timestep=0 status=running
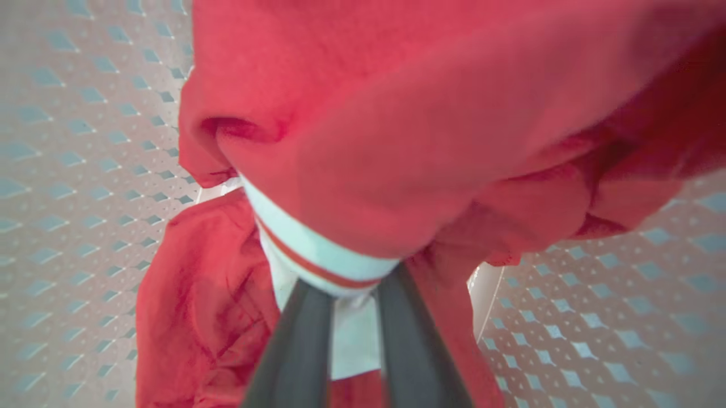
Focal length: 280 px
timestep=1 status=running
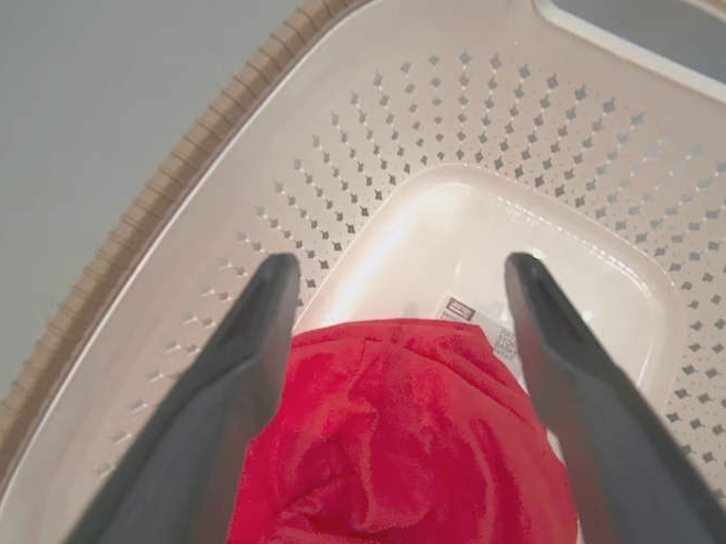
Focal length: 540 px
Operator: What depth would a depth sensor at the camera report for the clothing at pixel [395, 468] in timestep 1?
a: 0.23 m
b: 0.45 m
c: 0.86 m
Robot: a: 0.23 m
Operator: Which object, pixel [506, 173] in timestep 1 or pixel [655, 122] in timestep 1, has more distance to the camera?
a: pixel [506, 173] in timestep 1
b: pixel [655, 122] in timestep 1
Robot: a: pixel [506, 173] in timestep 1
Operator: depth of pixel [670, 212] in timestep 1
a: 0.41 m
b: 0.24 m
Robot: b: 0.24 m
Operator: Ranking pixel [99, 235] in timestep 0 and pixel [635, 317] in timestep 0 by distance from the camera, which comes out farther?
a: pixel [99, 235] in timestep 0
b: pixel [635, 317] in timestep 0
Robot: a: pixel [99, 235] in timestep 0
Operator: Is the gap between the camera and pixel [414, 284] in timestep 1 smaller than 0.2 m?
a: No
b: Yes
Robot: a: No
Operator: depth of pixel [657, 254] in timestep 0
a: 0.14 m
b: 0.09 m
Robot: b: 0.09 m
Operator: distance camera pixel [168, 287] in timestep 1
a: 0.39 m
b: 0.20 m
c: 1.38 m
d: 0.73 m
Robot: b: 0.20 m
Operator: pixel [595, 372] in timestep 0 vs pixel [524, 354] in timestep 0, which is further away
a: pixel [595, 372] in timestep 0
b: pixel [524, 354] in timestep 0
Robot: b: pixel [524, 354] in timestep 0
